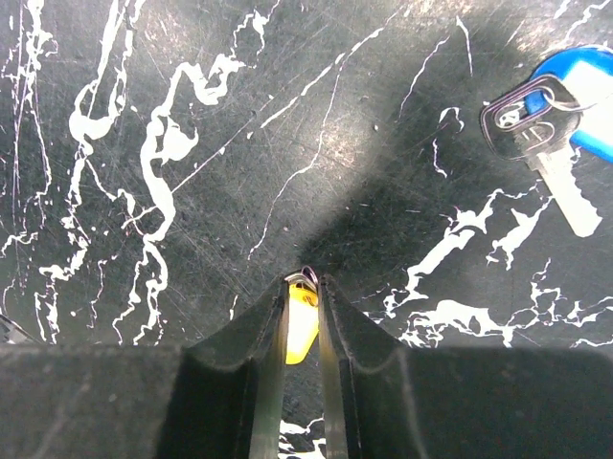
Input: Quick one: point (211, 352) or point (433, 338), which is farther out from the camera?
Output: Point (433, 338)
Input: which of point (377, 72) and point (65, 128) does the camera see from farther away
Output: Point (65, 128)
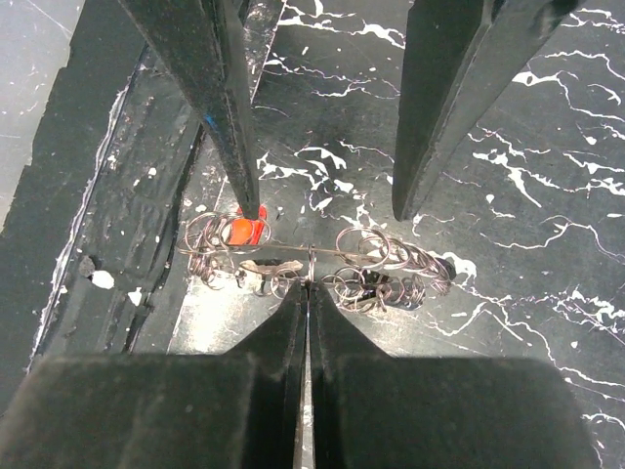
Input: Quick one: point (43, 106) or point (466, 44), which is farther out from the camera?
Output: Point (43, 106)
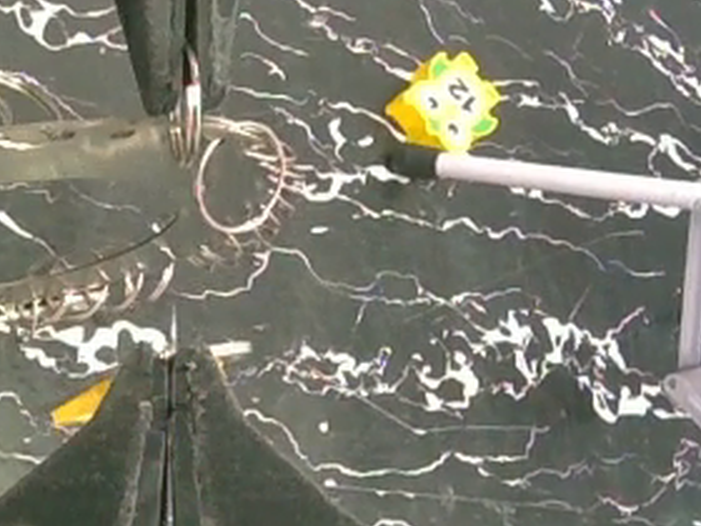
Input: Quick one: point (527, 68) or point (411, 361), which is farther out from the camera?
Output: Point (527, 68)
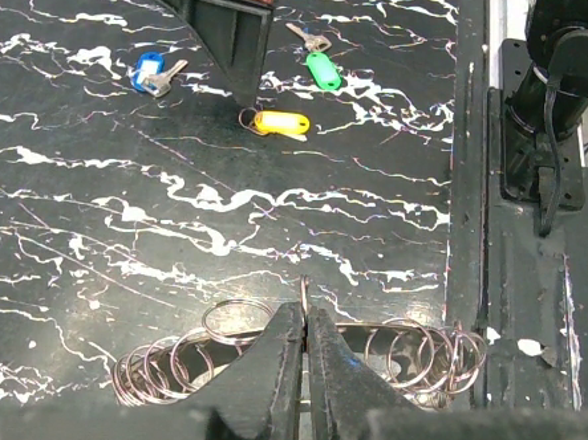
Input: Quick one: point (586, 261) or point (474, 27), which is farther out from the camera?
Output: Point (474, 27)
